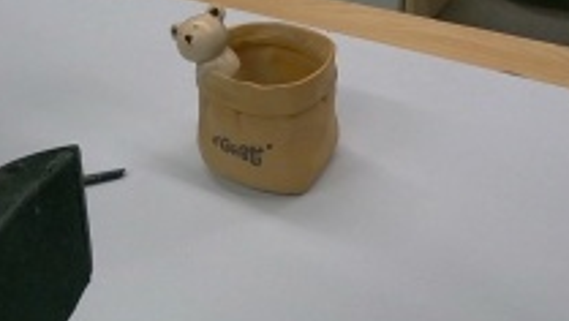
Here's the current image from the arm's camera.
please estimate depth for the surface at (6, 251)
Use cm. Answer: 7.1 cm.
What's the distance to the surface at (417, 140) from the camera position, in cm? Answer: 37.6 cm.
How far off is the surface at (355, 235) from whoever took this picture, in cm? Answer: 31.7 cm.
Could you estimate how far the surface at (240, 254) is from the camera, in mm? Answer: 313 mm.
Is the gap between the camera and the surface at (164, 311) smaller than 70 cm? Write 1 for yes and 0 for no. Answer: 1
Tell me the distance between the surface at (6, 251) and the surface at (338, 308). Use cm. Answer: 22.6 cm.
